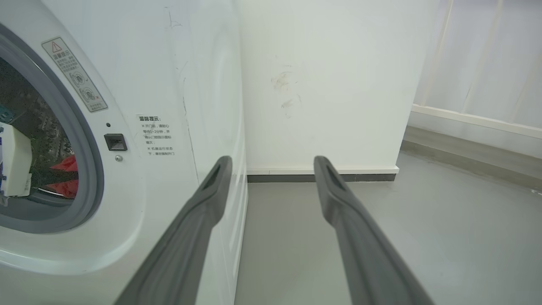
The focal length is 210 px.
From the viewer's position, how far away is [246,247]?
680 mm

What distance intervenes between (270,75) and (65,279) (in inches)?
30.65

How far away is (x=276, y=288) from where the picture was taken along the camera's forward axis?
1.835 ft

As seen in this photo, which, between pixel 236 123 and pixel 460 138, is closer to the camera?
pixel 236 123

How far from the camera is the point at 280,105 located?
844 millimetres

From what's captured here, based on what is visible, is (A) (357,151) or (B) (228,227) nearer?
(B) (228,227)

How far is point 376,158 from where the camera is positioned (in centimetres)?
93.4

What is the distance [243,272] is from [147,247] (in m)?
0.375

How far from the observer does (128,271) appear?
1.123 feet

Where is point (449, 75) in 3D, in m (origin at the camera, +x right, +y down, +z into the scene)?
(1.045, -0.431, 1.172)

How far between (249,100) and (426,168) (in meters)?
0.992

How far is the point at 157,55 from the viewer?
0.194 m

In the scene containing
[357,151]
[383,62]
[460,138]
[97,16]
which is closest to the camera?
[97,16]

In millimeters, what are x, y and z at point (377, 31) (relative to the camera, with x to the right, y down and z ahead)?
(376, -415, 717)

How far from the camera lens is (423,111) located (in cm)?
132.4

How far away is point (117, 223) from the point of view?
0.319 meters

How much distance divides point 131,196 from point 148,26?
22.6 centimetres

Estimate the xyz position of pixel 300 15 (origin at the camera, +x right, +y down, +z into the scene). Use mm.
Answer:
(105, -455, 702)

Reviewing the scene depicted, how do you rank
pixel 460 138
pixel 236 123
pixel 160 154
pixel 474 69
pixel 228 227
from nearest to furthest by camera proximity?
1. pixel 160 154
2. pixel 228 227
3. pixel 236 123
4. pixel 474 69
5. pixel 460 138

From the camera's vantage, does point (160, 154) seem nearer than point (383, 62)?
Yes

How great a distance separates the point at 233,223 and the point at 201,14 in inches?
17.43

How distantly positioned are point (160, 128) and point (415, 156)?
138.4 cm

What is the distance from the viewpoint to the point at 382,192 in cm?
92.3
